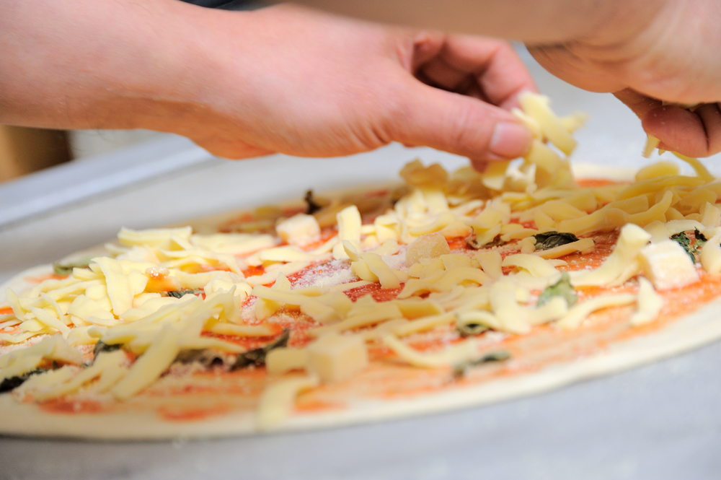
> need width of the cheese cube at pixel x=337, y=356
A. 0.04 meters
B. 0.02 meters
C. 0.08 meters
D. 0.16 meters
B.
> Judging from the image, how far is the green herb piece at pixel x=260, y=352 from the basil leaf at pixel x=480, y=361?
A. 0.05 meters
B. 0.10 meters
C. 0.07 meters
C.
